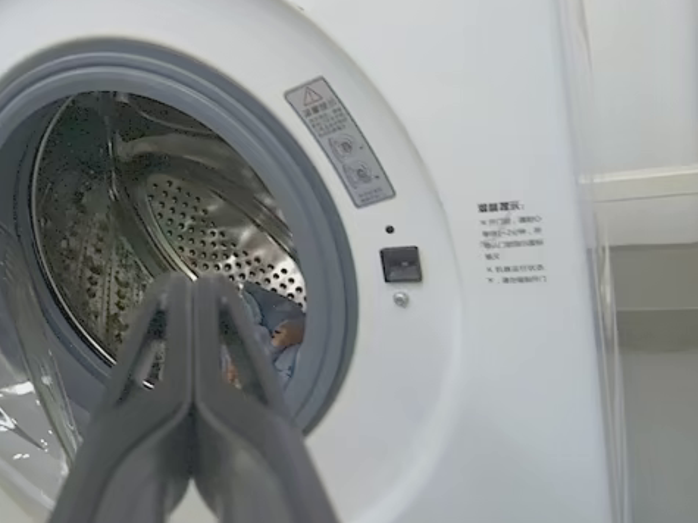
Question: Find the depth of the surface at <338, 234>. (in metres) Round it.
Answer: 0.45

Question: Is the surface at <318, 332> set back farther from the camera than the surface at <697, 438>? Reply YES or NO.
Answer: NO.

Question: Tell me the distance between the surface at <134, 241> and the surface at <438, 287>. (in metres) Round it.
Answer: 0.48

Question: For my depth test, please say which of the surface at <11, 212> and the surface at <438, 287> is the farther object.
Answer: surface at <11, 212>

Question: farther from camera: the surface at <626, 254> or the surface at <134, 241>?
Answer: surface at <626, 254>

